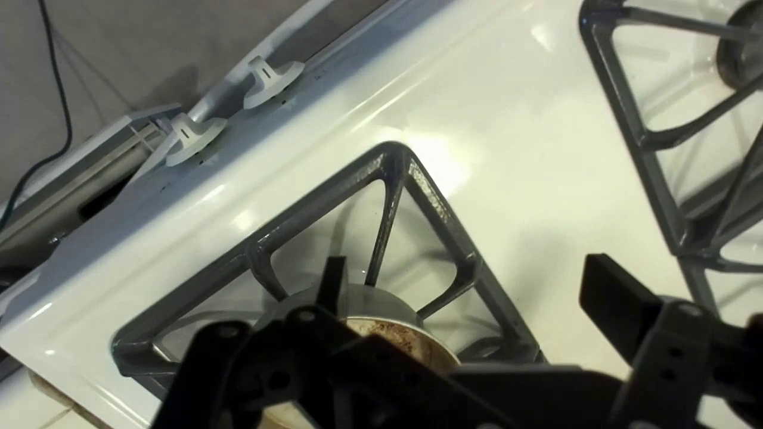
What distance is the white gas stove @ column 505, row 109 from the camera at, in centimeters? Approx. 31.1 centimeters.
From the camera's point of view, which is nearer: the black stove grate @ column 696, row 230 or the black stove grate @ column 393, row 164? The black stove grate @ column 393, row 164.
